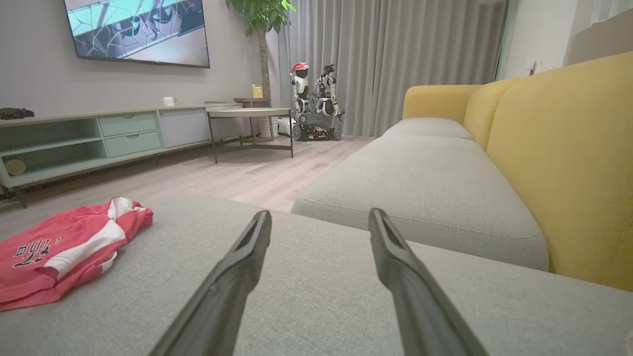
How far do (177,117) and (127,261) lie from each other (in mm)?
2235

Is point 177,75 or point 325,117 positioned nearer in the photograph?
point 177,75

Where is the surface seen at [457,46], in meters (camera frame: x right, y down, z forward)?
(1.688, -1.820, 2.871)

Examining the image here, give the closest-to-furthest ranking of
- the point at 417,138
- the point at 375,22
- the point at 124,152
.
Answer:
the point at 417,138 < the point at 124,152 < the point at 375,22

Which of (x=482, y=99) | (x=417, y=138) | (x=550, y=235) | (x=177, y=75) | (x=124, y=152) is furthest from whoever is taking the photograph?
(x=177, y=75)

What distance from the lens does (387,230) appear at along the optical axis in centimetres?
9.5

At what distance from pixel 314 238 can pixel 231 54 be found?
3.384 meters

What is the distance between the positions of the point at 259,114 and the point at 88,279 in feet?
6.349

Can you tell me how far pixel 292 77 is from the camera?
11.760ft

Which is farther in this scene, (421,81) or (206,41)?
(421,81)

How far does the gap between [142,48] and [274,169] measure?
1518mm

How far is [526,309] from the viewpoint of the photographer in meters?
0.229

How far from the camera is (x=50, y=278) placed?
0.262 metres

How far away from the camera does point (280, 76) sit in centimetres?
391.7

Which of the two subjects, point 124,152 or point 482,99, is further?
point 124,152

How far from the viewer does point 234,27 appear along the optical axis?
297.7 centimetres

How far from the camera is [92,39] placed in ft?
5.531

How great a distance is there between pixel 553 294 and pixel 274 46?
4.228 meters

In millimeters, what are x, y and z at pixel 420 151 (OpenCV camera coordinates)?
(397, -178, 936)

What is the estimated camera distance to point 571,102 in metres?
0.506

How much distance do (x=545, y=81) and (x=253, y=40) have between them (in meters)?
3.525

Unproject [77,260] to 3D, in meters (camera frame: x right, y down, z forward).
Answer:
(-0.275, 0.072, 0.269)

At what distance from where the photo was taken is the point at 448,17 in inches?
110.67
